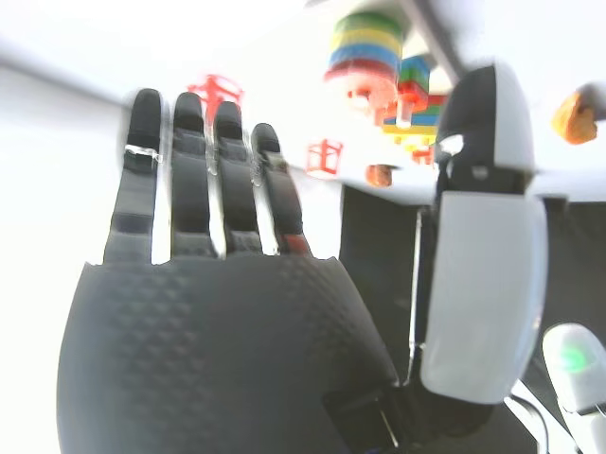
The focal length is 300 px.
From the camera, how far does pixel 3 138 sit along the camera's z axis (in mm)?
283

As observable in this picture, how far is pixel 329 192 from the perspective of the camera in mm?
581

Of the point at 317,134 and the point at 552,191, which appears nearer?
the point at 317,134

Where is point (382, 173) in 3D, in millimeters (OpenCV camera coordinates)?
(113, -92, 443)

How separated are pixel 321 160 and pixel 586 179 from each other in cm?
39.8

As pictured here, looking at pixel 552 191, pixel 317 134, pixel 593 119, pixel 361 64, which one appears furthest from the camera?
pixel 552 191

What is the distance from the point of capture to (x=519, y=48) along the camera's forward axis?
0.588ft

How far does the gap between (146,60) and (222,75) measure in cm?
6.1

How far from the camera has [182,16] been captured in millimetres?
186

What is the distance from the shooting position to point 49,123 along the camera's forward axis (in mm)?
305

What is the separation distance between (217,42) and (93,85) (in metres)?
0.172

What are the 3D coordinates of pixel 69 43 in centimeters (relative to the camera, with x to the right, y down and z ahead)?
(-18.5, -15.0, 22.4)

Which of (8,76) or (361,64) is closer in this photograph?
(361,64)

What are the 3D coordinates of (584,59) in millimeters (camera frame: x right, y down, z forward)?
(179, -113, 181)

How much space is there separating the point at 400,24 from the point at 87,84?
0.301 metres

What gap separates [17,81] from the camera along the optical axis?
0.276m

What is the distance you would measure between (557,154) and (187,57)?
1.333ft

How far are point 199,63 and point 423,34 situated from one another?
0.170 meters

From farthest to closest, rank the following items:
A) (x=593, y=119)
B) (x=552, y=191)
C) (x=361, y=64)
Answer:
(x=552, y=191) > (x=593, y=119) > (x=361, y=64)

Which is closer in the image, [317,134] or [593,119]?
[593,119]

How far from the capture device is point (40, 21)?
0.657ft

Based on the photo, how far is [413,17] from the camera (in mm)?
156

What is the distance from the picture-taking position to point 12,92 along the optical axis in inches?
10.90
